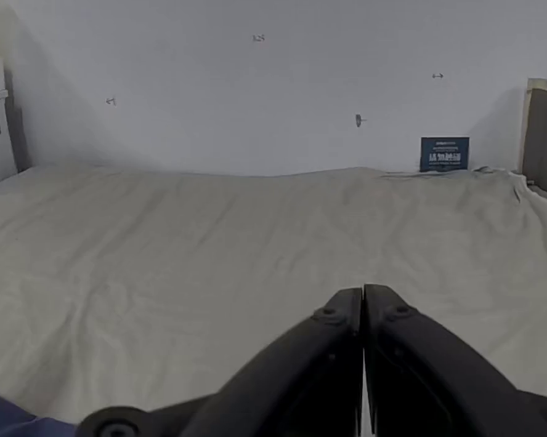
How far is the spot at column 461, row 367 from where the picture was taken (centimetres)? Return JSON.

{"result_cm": 6.3}

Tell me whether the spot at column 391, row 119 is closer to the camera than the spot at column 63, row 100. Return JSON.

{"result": true}

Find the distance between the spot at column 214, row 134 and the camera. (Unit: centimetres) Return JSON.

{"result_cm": 126.1}

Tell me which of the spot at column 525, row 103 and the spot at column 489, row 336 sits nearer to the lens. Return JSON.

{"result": "spot at column 489, row 336"}

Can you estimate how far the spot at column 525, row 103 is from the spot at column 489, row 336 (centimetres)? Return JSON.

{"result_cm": 89.8}

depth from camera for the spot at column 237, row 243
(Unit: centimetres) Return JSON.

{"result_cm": 80.4}

